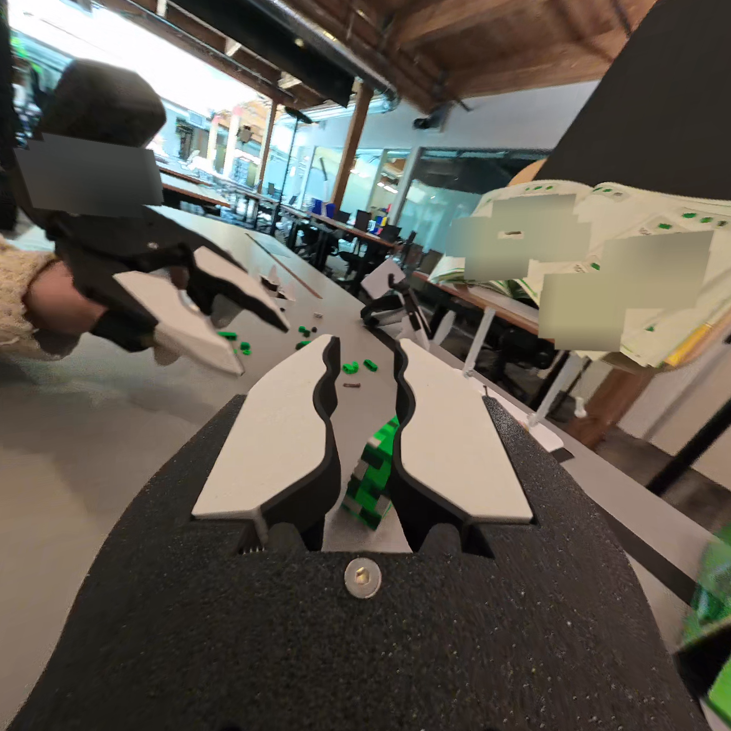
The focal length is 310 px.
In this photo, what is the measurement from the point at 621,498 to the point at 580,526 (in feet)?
1.48

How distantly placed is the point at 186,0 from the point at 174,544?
5.86 m

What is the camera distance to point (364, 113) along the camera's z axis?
15.214 ft

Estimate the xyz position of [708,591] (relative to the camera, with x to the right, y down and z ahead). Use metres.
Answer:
(0.278, 0.183, 0.251)

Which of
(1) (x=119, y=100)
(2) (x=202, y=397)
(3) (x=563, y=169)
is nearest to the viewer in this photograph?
(1) (x=119, y=100)

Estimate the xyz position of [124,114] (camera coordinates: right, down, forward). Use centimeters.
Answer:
(-12.6, -13.1, 16.1)

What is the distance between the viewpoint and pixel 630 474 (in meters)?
2.20

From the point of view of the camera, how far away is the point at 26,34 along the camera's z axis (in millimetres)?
4111

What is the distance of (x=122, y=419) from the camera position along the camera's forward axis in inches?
9.51

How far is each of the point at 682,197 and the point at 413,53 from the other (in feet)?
19.46

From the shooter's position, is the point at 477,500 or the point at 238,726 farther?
the point at 477,500

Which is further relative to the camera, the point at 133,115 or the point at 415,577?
the point at 133,115

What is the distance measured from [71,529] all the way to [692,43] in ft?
2.53

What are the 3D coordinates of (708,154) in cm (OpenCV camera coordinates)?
(37.7, -23.2, 33.8)

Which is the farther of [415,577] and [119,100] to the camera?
[119,100]

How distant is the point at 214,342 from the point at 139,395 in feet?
0.43

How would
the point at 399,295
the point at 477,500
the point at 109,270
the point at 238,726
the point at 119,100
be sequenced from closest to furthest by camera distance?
the point at 238,726
the point at 477,500
the point at 119,100
the point at 109,270
the point at 399,295

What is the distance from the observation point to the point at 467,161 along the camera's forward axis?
15.944 feet

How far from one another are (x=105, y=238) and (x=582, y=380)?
156.67 inches

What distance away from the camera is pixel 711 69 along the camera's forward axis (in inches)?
14.07

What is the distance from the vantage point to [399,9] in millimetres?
3930

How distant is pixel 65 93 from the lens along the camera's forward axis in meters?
0.15

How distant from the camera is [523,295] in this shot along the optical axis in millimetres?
397
